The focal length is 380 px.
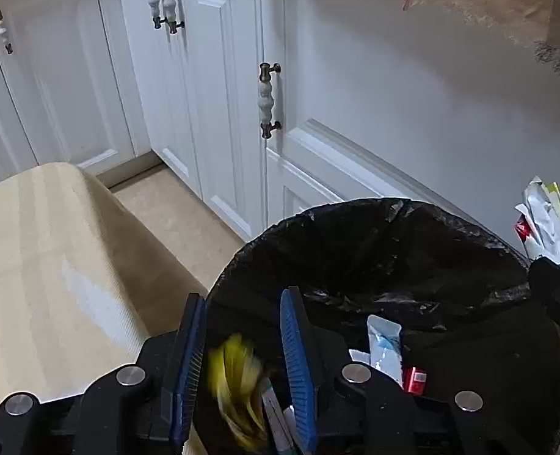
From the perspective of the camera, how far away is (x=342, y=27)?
0.360 metres

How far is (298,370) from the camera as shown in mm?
88

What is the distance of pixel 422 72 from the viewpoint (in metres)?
0.317

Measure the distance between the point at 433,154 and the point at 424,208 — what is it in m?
0.089

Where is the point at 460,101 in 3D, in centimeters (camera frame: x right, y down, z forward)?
(16.7, -11.2, 30.1)

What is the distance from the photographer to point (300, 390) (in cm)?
8.2

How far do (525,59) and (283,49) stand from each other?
1.004 ft

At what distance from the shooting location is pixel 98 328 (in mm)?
145

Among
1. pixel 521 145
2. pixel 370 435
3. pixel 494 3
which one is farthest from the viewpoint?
pixel 521 145

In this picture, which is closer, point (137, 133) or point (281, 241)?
point (281, 241)

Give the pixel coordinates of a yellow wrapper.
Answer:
[235, 388]

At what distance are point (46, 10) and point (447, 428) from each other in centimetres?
99.9

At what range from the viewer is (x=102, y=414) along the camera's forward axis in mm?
63

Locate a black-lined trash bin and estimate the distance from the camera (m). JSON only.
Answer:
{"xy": [391, 253], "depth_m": 0.332}

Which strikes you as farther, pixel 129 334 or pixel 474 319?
pixel 474 319

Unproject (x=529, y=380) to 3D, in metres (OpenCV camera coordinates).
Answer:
(0.186, 0.113, 0.214)

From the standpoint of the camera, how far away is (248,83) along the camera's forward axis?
543 mm

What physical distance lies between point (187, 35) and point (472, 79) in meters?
0.525

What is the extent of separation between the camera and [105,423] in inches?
2.39
